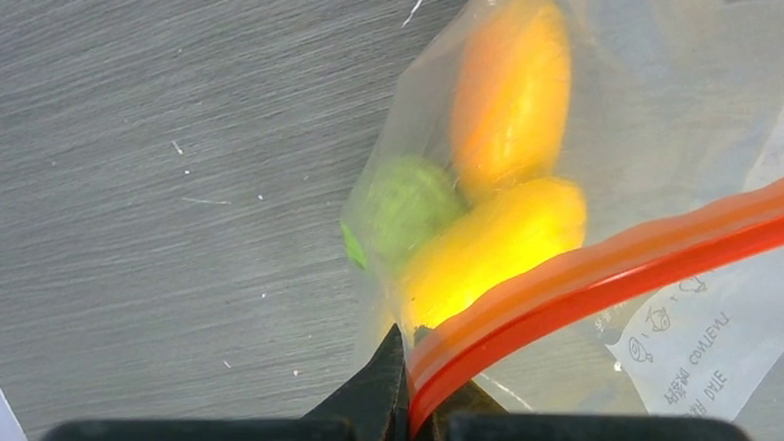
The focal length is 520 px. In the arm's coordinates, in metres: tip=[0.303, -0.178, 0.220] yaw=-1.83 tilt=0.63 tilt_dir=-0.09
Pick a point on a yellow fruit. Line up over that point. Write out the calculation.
Yellow fruit: pixel (514, 82)
Where the gripper would land: (452, 223)
Gap right in the image ≈ 0.034 m
Gap up in the image ≈ 0.087 m
Image right, in the arm's axes = (cos(yaw), sin(yaw)) = (cos(-1.83), sin(-1.83)) = (-0.256, -0.967)
Image up, in the arm's axes = (-sin(yaw), cos(yaw)) = (0.967, -0.256)
Move = gap right * image right + gap up * image up = 0.034 * (-0.256, -0.967) + 0.087 * (0.967, -0.256) = (0.075, -0.055) m
Goal = tip + move = (0.303, -0.178) + (0.075, -0.055) = (0.378, -0.233) m
Length of the move = sqrt(0.075^2 + (-0.055)^2) = 0.093 m
Lined up before the move (within 0.02 m)? 0.093 >= 0.02, so no
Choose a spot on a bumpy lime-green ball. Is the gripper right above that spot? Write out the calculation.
Bumpy lime-green ball: pixel (409, 201)
Where the gripper would land: (452, 223)
Gap right in the image ≈ -0.026 m
Gap up in the image ≈ 0.017 m
Image right, in the arm's axes = (cos(yaw), sin(yaw)) = (cos(-1.83), sin(-1.83)) = (-0.256, -0.967)
Image up, in the arm's axes = (-sin(yaw), cos(yaw)) = (0.967, -0.256)
Move = gap right * image right + gap up * image up = -0.026 * (-0.256, -0.967) + 0.017 * (0.967, -0.256) = (0.023, 0.021) m
Goal = tip + move = (0.303, -0.178) + (0.023, 0.021) = (0.326, -0.157) m
Length of the move = sqrt(0.023^2 + 0.021^2) = 0.031 m
Lined up (within 0.02 m)? 0.031 >= 0.02, so no
